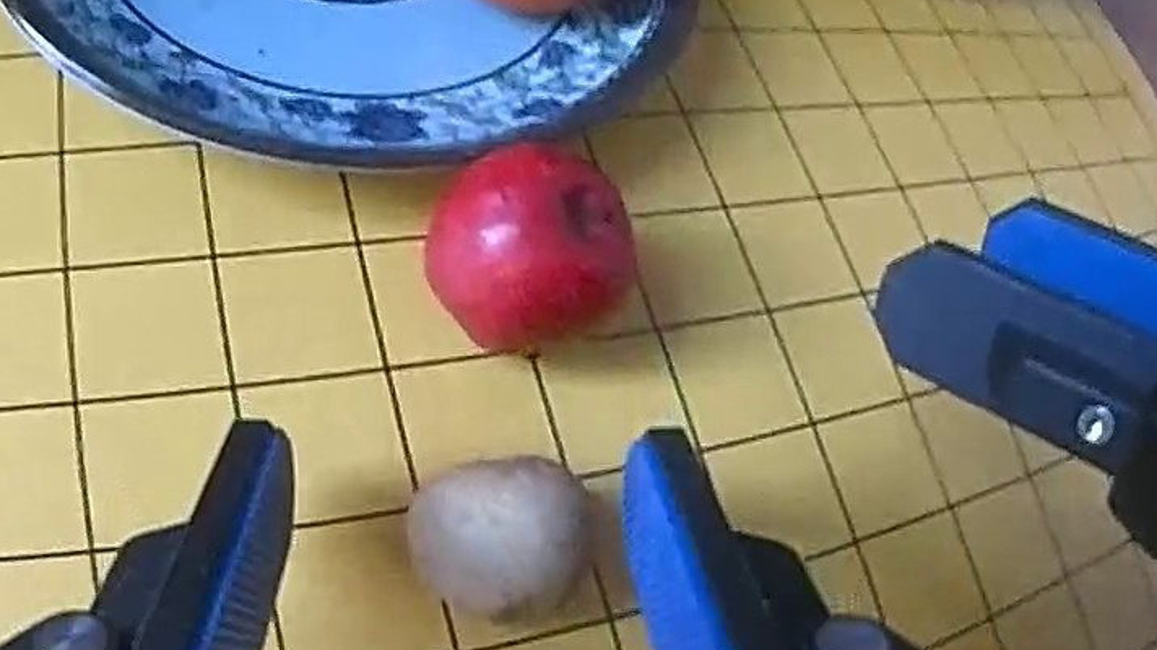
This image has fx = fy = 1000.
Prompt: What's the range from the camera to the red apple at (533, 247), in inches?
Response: It's 5.3 inches away.

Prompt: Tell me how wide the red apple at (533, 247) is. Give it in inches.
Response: I'd put it at 1.2 inches.

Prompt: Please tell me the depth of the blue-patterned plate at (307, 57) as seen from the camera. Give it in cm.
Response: Approximately 17.4 centimetres.

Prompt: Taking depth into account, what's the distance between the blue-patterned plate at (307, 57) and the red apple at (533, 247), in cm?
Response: Close to 6.2 centimetres.

